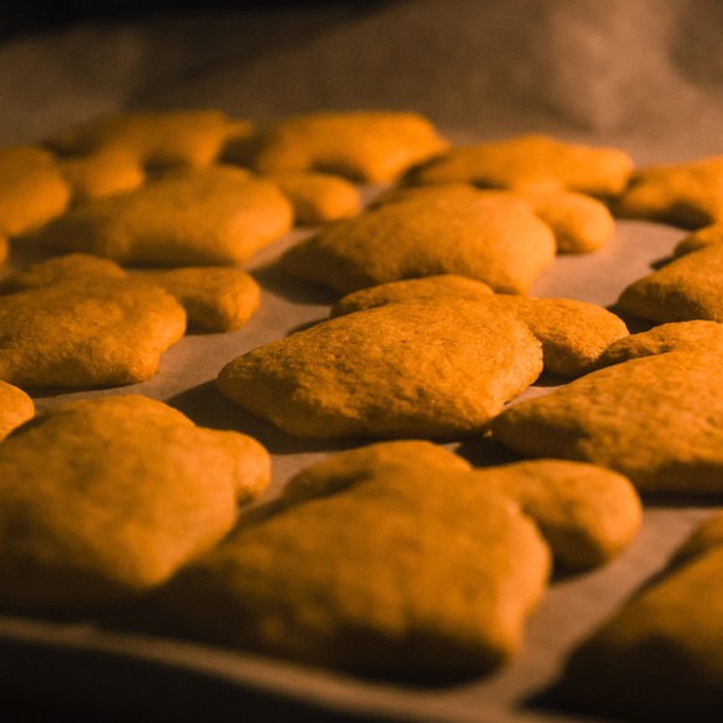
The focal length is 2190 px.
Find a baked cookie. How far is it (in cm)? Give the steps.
Location: (383, 567)
Edge pixels: (158, 610), (632, 524)
Span in the image = √((632 - 158)² + (610 - 524)²) = 482 px
Real span ≈ 6.5 cm
Distance from the camera = focal length × real span / span in the image = 2190 × 6.5 / 482 = 29.5 cm
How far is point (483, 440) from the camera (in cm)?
35.1
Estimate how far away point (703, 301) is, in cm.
39.1
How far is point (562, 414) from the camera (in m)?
0.341
